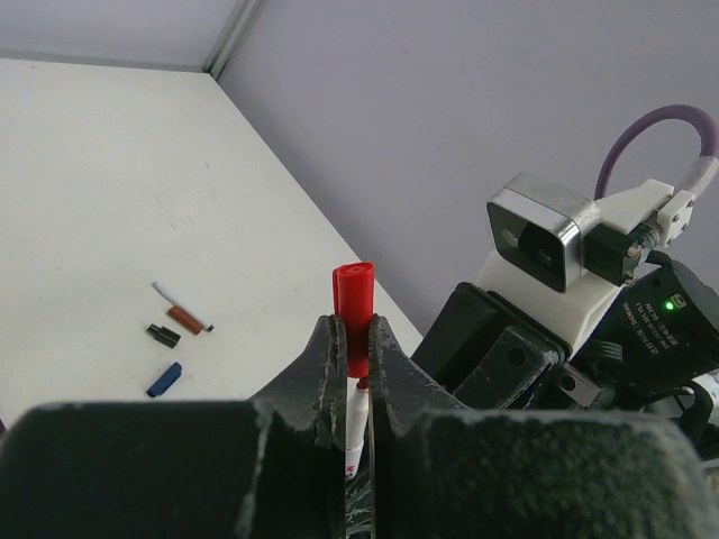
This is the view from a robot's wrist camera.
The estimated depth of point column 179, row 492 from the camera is 0.032 m.
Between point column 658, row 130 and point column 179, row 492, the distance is 0.683 m.
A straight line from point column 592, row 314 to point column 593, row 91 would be 0.509 m long.
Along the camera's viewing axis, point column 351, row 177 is 0.796 m out.
